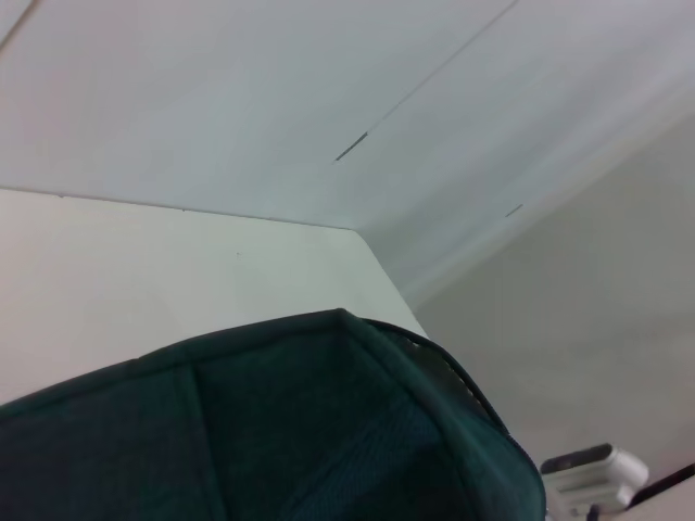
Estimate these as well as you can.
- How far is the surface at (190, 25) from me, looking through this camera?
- 405 mm.
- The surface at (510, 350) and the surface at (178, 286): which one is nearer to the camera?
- The surface at (178, 286).
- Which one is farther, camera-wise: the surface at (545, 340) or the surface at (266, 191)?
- The surface at (545, 340).
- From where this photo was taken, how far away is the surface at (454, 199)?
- 1029 mm.
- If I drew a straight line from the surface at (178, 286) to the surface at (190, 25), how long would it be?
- 213 mm.
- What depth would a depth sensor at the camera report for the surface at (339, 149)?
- 659 mm.
